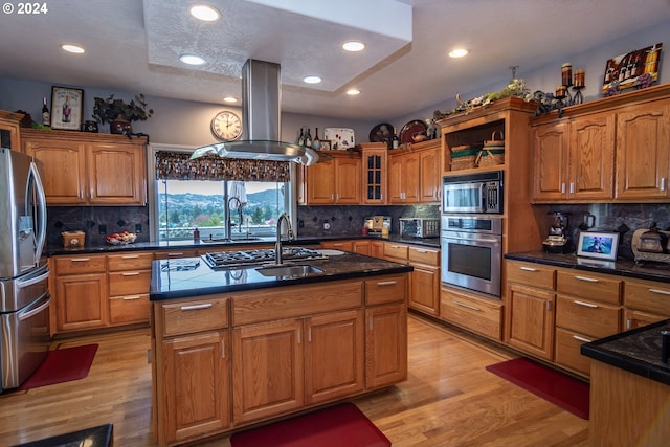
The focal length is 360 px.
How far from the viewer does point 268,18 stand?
2102mm

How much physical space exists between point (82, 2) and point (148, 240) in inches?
111

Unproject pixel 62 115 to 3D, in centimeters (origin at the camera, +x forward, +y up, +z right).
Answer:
(403, 120, -303)

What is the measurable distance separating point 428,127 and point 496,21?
2.04 m

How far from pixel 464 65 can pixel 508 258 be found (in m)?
1.92

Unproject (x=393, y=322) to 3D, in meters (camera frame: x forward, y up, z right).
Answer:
(2.54, -0.70, 0.41)

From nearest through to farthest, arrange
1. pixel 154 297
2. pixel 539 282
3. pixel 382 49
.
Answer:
pixel 154 297, pixel 382 49, pixel 539 282

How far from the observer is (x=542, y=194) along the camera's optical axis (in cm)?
333

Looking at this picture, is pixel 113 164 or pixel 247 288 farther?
pixel 113 164

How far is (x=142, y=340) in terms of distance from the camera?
3.72 m

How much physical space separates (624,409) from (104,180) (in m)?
4.71

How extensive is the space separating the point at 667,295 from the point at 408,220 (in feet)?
9.88

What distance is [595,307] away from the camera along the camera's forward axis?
265cm

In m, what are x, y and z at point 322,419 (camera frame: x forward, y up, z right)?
(2.30, -1.24, -0.08)

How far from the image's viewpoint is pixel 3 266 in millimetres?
2664

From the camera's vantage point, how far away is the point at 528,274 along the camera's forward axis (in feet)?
10.3

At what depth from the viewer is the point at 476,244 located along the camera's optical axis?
3602 mm

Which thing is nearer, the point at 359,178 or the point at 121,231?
the point at 121,231

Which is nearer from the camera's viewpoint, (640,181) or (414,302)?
(640,181)

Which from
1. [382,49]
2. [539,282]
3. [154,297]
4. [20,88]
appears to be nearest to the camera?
[154,297]

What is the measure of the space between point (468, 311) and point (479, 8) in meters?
2.70

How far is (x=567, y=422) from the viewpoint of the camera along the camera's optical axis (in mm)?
2275

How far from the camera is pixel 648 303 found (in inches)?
93.7
